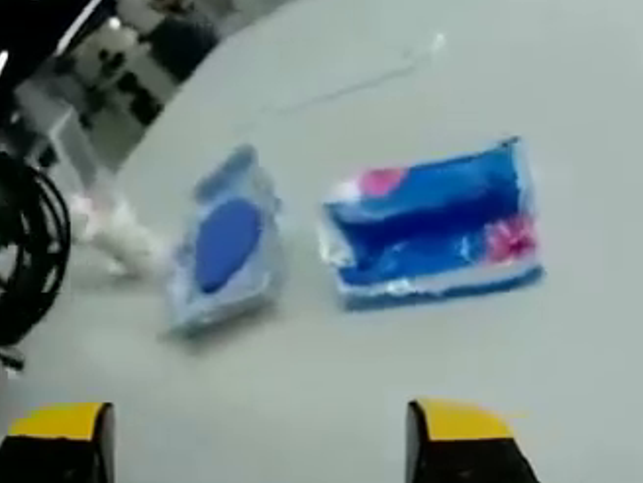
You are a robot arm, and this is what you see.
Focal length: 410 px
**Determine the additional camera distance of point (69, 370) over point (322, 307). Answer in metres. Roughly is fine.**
Around 0.14 metres.

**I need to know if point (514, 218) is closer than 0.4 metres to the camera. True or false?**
True.

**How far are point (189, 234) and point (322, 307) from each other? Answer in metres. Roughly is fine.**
Around 0.21 metres.

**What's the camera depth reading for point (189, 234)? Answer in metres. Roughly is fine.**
Around 0.42 metres.

